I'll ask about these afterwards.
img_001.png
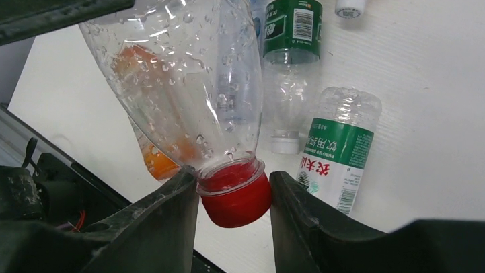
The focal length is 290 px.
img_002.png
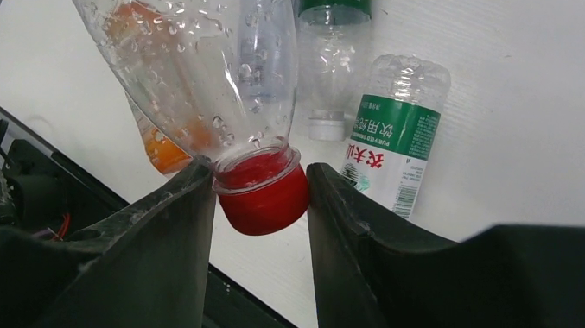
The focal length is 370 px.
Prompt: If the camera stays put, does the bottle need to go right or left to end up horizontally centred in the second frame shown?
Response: left

